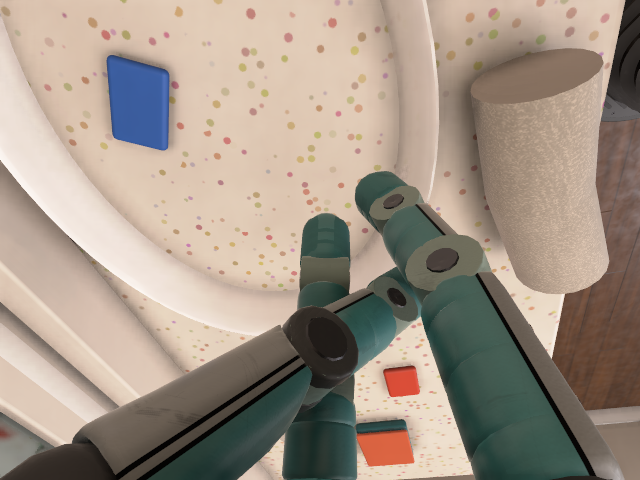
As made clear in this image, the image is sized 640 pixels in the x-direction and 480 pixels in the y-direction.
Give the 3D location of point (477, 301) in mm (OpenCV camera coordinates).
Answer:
(29, 12, 71)

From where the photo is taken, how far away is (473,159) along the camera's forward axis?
0.435 meters

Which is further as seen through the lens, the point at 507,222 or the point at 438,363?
the point at 507,222

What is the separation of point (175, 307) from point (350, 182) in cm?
29.7

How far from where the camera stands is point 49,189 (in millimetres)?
426

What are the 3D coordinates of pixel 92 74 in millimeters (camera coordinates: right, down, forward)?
(-233, -169, 387)

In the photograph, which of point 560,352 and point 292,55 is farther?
point 560,352

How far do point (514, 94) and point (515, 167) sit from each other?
64 millimetres

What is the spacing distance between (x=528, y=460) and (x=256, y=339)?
4.9 centimetres

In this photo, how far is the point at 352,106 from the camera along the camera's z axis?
0.400 m

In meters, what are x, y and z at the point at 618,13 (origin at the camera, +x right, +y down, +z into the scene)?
(0.270, -0.205, 0.343)

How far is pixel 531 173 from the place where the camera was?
338mm

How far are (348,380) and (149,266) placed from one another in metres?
0.476

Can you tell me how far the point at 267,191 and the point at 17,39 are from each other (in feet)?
0.934

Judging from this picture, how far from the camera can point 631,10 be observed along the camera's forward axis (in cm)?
77.3

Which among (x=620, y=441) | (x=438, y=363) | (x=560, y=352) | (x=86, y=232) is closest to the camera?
(x=438, y=363)

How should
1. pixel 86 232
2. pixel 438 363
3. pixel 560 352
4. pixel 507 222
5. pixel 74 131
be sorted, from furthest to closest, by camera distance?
1. pixel 560 352
2. pixel 86 232
3. pixel 74 131
4. pixel 507 222
5. pixel 438 363

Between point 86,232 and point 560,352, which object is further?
point 560,352

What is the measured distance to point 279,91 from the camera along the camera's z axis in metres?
0.393

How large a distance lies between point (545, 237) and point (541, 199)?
50 millimetres

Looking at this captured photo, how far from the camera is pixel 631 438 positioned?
7.693 feet

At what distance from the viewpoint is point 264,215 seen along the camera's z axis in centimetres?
49.1

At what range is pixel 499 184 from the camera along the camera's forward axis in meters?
0.368
